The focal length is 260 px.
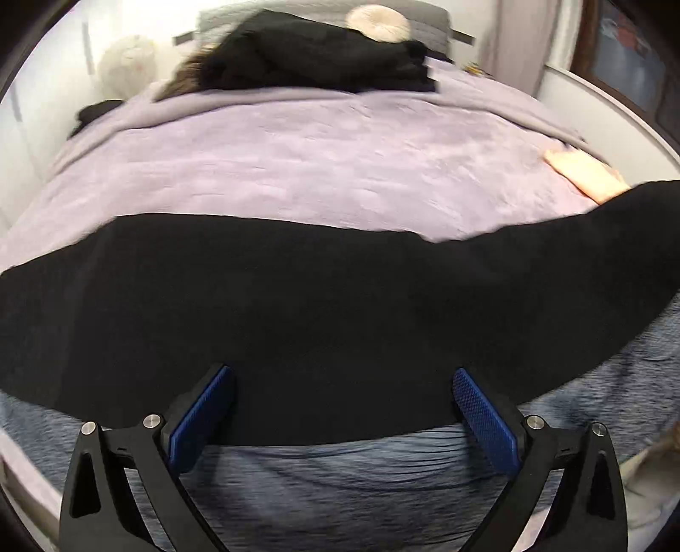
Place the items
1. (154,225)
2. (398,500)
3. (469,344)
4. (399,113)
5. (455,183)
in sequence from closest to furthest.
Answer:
(398,500)
(469,344)
(154,225)
(455,183)
(399,113)

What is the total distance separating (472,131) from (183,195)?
36.2 cm

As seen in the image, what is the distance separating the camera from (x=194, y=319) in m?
0.120

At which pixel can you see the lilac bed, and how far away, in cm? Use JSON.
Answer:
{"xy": [297, 169], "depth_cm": 20.2}

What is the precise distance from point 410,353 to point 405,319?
17mm

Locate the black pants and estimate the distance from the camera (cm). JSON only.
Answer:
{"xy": [297, 306], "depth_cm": 12.4}

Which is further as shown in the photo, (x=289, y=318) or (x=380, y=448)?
(x=289, y=318)

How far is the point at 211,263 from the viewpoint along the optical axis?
5.50 inches

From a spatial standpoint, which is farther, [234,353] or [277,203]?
[277,203]

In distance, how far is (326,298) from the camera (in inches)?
4.95

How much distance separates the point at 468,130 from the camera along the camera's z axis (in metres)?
0.284

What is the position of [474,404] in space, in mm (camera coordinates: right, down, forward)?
(50, 44, 82)

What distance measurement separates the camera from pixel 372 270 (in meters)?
0.134

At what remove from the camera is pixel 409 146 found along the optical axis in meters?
0.243

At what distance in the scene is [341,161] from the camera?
0.703ft

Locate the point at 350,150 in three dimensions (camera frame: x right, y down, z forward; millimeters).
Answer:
(8, -135, 229)

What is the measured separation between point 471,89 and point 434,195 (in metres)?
0.519

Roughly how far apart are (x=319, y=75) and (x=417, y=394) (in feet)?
1.448

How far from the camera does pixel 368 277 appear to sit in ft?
0.430
